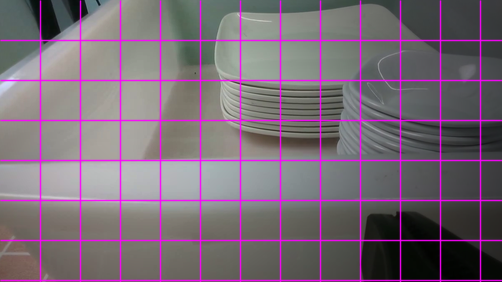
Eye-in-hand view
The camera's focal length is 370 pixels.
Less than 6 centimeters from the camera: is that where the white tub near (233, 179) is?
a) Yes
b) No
b) No

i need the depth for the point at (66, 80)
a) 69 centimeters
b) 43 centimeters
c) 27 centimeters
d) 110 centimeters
c) 27 centimeters

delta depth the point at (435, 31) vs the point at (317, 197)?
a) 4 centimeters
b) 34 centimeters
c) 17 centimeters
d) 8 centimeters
b) 34 centimeters

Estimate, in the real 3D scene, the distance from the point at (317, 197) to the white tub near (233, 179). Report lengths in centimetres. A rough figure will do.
3 centimeters

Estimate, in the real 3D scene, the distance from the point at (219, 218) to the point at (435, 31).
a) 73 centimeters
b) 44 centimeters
b) 44 centimeters

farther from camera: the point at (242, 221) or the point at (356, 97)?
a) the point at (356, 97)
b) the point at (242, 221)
a) the point at (356, 97)

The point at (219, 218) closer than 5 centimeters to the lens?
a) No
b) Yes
a) No

